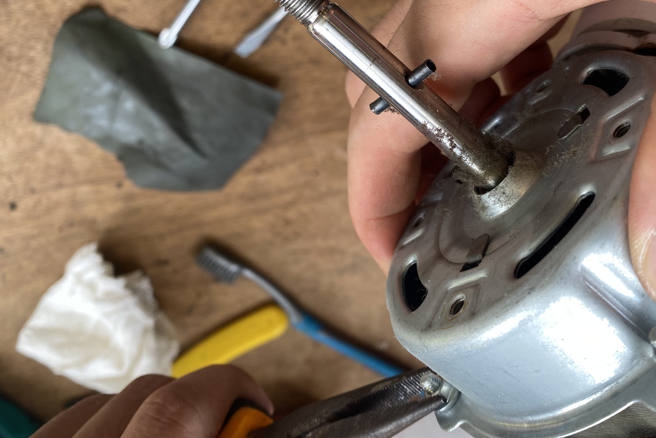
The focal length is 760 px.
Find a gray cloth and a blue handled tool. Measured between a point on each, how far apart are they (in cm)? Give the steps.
Gray cloth: at (153, 103), depth ≈ 28.4 cm
Blue handled tool: at (291, 310), depth ≈ 29.8 cm
Gap in the image plane ≈ 9.3 cm
Depth gap = 29.8 - 28.4 = 1.4 cm
Distance = sqrt(gap in the image plane^2 + depth gap^2) = sqrt(9.3^2 + 1.4^2) = 9.4 cm
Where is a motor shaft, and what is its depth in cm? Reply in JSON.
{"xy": [394, 81], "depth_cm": 16.6}
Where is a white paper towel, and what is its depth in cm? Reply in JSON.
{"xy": [100, 326], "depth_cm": 28.5}
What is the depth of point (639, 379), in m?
0.152
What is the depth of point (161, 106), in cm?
28.5
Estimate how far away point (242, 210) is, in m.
0.298
